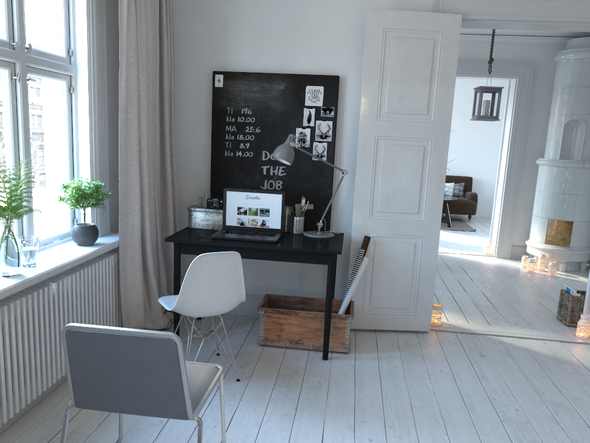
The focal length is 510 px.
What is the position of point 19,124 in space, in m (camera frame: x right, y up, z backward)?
(-1.42, 0.55, -2.64)

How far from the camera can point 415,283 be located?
3.90 metres

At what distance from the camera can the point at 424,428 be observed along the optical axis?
266cm

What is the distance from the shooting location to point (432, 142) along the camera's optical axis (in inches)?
146

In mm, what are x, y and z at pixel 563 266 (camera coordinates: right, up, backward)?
(3255, -434, -6187)

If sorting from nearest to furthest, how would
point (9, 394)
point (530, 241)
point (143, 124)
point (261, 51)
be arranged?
1. point (9, 394)
2. point (143, 124)
3. point (261, 51)
4. point (530, 241)

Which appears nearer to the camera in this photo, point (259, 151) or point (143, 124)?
point (143, 124)

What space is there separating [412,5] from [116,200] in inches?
99.0

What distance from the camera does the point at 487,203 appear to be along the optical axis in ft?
34.9

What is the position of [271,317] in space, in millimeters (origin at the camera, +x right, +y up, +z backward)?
(-166, -600, -3542)

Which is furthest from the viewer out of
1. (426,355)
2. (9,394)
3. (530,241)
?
(530,241)

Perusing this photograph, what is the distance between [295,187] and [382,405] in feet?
5.73

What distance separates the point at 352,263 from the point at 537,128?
13.4ft

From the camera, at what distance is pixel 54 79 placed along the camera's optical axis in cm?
294

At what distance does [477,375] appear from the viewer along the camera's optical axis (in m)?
3.31

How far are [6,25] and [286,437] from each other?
244cm

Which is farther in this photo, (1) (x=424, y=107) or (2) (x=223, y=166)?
(2) (x=223, y=166)

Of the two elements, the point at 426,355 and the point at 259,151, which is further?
the point at 259,151

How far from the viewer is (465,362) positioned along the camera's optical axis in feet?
11.4

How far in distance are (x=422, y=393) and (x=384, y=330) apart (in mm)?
999

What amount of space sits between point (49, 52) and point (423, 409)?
9.56 feet

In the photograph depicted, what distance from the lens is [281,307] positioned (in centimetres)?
383

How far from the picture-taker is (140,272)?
11.2 ft
